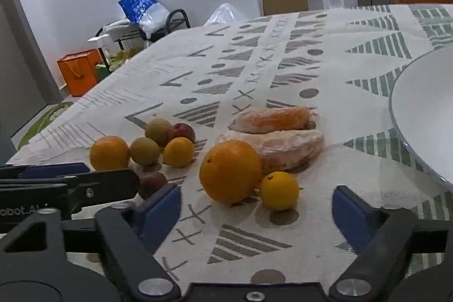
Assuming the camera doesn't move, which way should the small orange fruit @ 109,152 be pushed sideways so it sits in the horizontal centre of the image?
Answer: right
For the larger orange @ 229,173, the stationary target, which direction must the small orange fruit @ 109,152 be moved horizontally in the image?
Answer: right
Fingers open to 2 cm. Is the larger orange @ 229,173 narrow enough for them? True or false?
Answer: False
